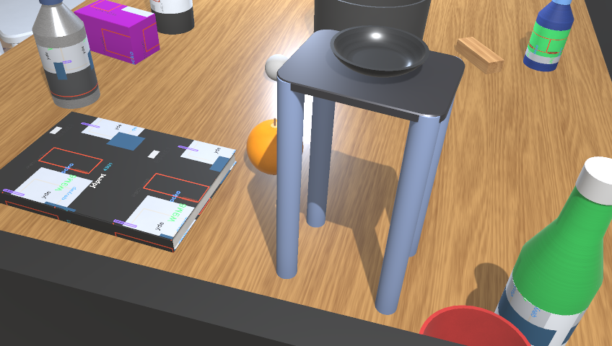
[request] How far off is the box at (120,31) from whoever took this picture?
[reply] 87.8 cm
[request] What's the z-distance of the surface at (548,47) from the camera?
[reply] 91.7 cm
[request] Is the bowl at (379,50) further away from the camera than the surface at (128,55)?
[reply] nope
